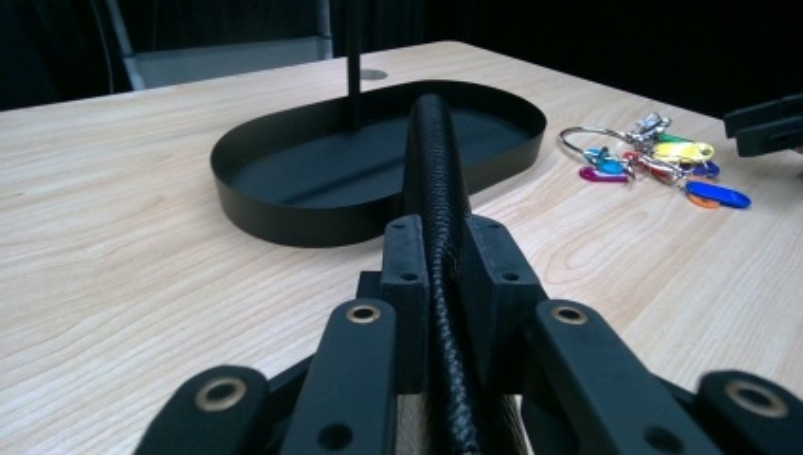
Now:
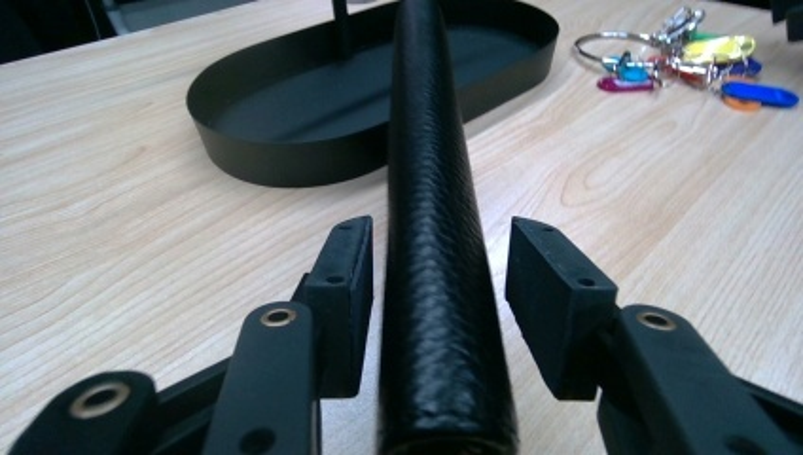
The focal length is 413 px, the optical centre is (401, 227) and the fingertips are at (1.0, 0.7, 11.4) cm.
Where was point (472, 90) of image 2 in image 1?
[469, 168]
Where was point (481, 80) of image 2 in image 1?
[477, 160]
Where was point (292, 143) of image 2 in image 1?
[302, 204]
